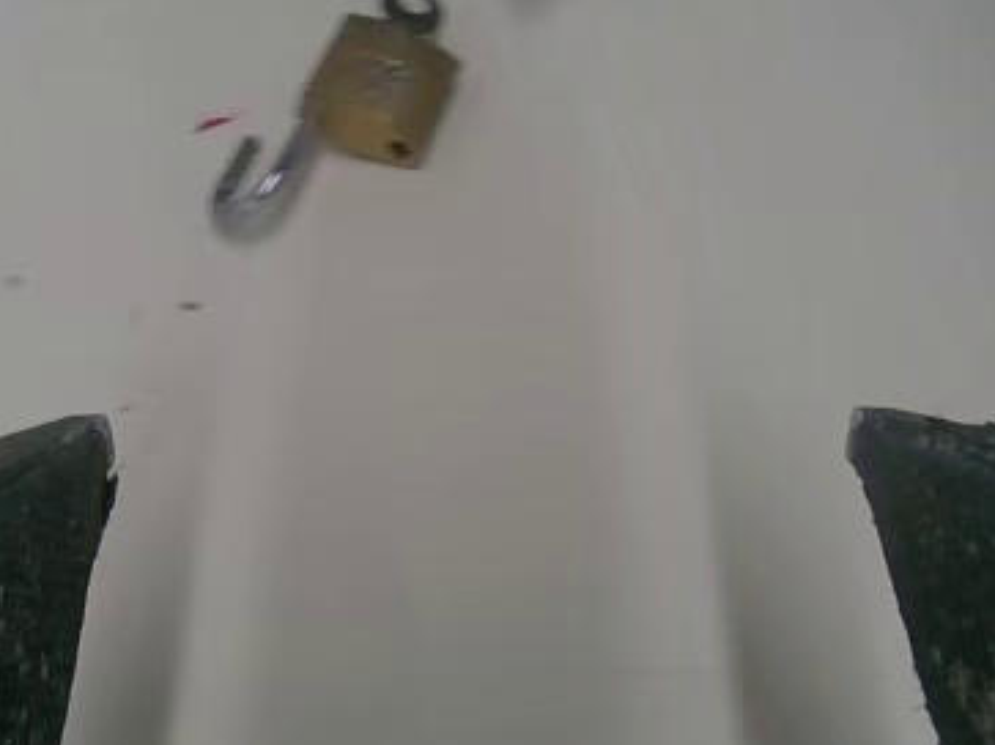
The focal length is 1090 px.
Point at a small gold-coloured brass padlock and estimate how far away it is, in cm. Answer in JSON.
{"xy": [382, 83], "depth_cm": 18.7}
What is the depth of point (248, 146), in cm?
20.3
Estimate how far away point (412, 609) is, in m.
0.15
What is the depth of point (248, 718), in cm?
14.5
